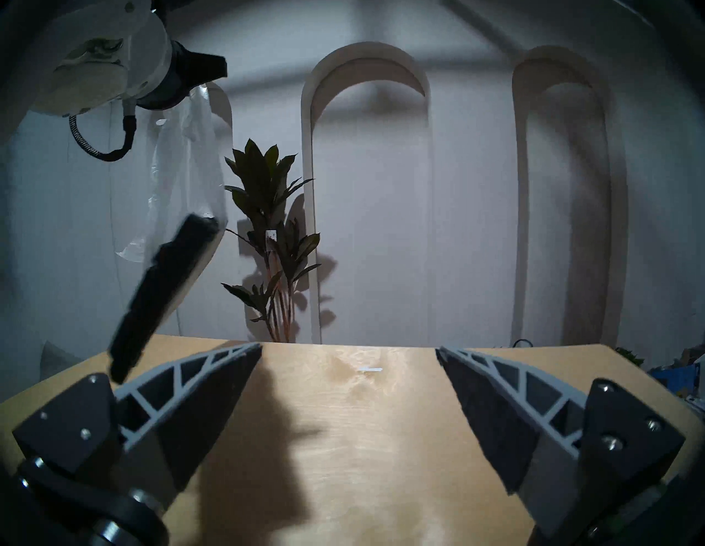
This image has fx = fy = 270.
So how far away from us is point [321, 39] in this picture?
Approx. 150.8 centimeters
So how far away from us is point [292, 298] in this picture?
Approx. 179.8 centimeters
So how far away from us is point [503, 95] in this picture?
Approx. 139.4 centimeters
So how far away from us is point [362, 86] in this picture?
Approx. 169.3 centimeters
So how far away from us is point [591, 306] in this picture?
Approx. 165.2 centimeters
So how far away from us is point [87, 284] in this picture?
Approx. 170.4 centimeters
